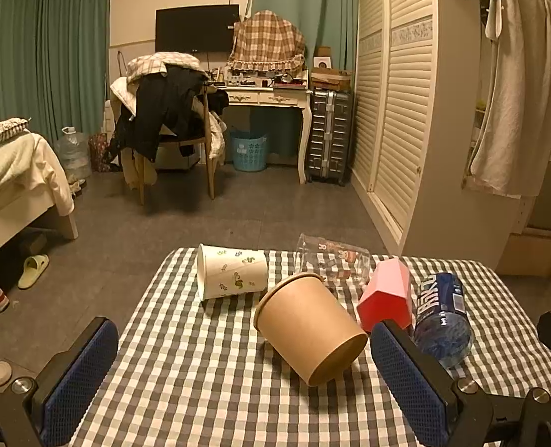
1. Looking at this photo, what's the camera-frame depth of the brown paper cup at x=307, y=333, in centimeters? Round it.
Approximately 26 centimeters.
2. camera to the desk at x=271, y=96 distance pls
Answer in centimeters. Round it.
Approximately 208 centimeters.
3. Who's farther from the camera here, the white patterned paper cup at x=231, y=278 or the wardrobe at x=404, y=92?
The wardrobe.
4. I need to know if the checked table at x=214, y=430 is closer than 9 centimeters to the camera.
No.
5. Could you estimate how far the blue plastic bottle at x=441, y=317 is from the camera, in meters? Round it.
Approximately 0.28 meters.
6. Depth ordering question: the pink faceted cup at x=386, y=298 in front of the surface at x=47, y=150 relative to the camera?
Yes.
